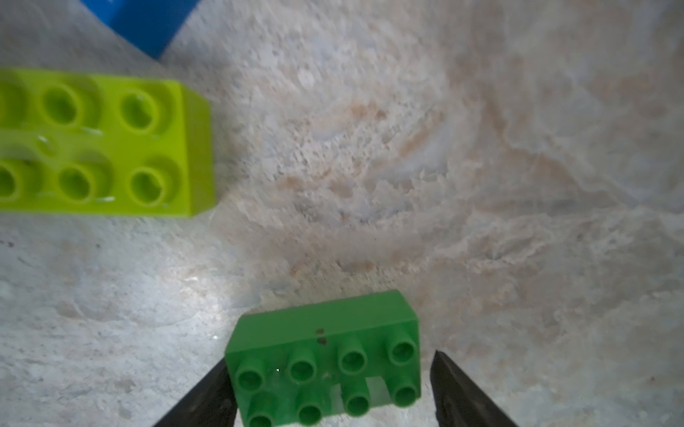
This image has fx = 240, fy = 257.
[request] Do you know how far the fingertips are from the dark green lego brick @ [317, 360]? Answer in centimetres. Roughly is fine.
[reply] around 2 cm
